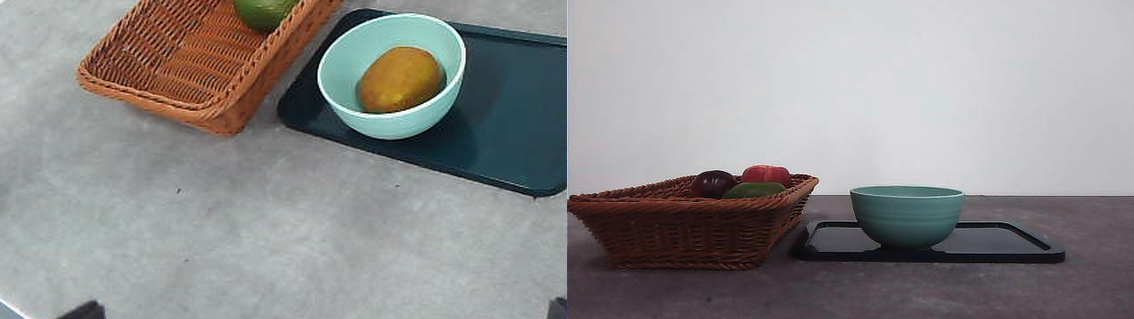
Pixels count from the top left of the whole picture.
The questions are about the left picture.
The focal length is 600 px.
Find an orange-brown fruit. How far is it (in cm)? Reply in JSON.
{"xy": [399, 80], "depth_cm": 48.2}
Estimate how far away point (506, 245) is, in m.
0.42
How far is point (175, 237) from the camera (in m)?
0.51
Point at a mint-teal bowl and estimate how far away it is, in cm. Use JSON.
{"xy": [427, 117], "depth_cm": 44.9}
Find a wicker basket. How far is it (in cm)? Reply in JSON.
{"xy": [176, 57], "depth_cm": 64.4}
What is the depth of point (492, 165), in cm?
46.5
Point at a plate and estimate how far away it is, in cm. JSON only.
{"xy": [528, 111], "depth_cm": 48.8}
